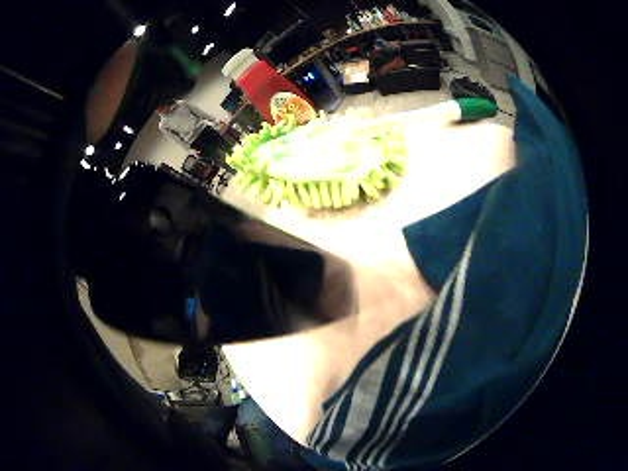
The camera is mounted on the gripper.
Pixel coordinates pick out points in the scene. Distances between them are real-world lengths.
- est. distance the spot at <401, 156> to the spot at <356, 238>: 8.6 cm
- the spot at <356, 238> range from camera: 12.5 cm
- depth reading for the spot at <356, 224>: 13.0 cm
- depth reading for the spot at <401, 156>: 11.5 cm
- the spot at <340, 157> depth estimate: 11.4 cm
